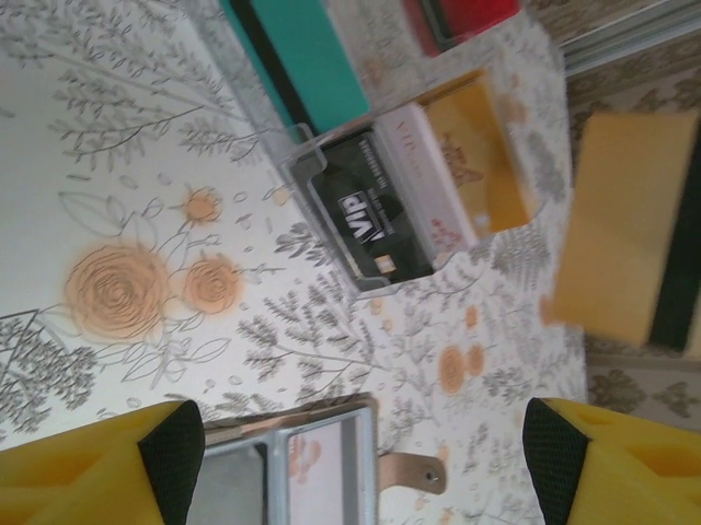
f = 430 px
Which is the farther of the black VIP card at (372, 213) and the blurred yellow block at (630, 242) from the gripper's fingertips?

black VIP card

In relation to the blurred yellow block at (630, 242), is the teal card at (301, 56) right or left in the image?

left

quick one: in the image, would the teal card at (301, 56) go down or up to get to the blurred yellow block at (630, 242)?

down

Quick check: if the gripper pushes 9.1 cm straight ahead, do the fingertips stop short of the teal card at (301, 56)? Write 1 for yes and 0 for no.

1

